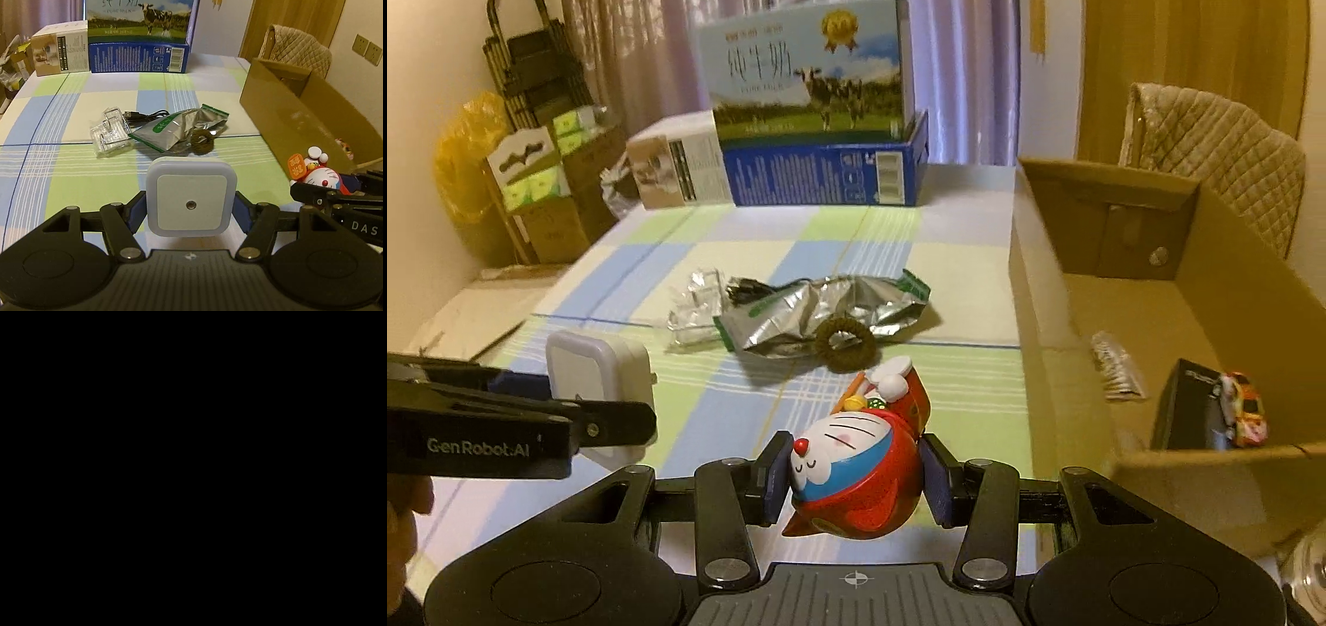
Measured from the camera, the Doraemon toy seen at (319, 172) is 0.169 m away.
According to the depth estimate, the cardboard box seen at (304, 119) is 0.295 m from the camera.
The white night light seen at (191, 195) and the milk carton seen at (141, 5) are 0.491 m apart.
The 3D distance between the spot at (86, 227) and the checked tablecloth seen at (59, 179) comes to 0.248 m.
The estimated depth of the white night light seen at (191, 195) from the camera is 0.134 m.
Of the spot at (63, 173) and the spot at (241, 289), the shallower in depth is the spot at (241, 289).
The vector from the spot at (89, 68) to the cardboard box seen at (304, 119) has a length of 0.559 m.
